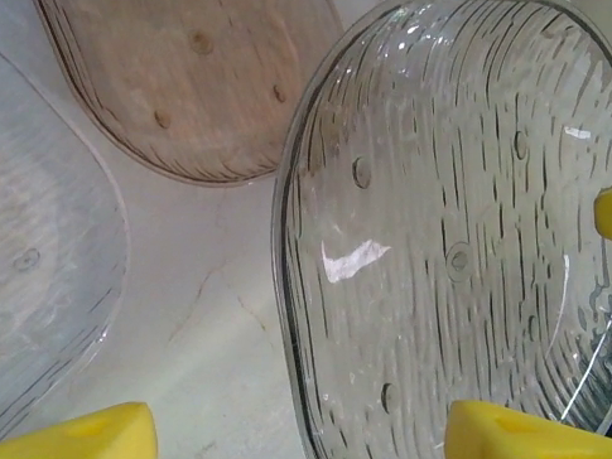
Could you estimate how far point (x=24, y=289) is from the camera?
17.3 cm
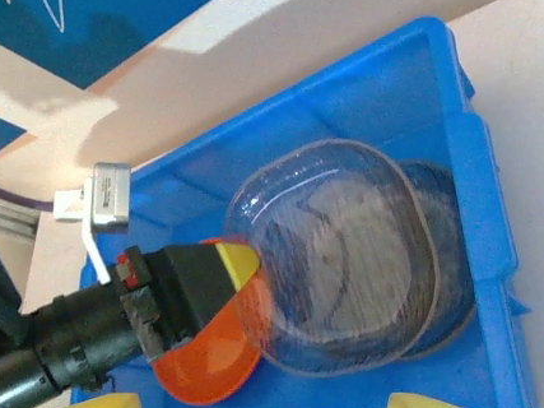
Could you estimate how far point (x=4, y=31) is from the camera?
45.5 cm
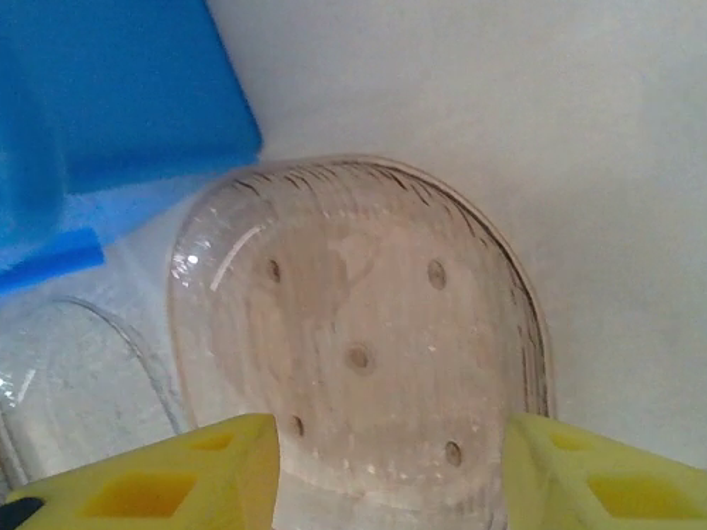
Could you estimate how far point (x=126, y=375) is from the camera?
27.5 cm
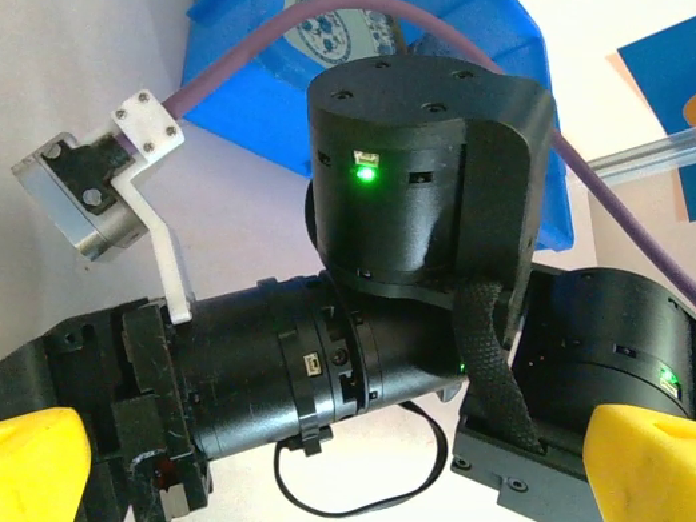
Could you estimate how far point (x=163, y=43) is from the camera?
29.7 cm
